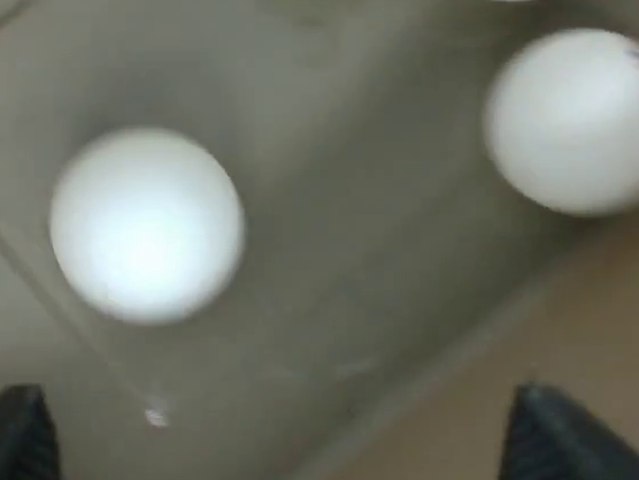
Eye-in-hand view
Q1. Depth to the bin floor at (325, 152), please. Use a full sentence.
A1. Looking through the camera, the bin floor at (325, 152) is about 23.7 cm away.

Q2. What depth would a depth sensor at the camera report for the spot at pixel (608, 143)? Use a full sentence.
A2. In camera coordinates, the spot at pixel (608, 143) has a depth of 21.2 cm.

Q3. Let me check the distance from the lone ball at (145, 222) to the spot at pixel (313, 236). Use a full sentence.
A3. The spot at pixel (313, 236) lies at a distance from the lone ball at (145, 222) of about 4.9 cm.

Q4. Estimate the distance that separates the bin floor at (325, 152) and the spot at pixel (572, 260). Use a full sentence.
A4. In the real scene, the bin floor at (325, 152) and the spot at pixel (572, 260) are separated by 6.2 cm, point to point.

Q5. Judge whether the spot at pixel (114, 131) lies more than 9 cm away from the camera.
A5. Yes

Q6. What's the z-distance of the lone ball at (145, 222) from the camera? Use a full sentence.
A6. Seen from the camera, the lone ball at (145, 222) lies at a depth of 19.8 cm.

